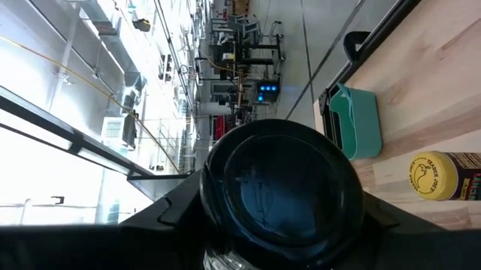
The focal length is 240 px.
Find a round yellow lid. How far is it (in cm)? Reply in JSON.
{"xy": [433, 175], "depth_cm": 23.5}
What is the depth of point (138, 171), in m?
3.448
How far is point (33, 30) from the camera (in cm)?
236.5
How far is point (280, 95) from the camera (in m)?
4.957
